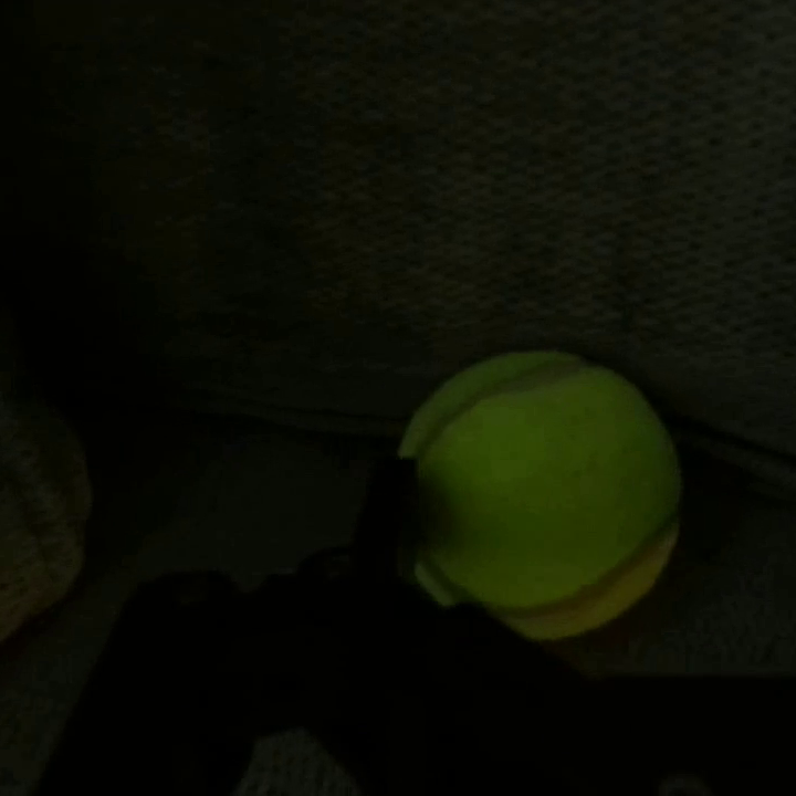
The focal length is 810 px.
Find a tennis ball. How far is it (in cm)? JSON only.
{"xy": [540, 446], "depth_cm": 15.4}
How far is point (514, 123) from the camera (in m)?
0.154
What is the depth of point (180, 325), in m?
0.198
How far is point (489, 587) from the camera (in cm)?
15.8
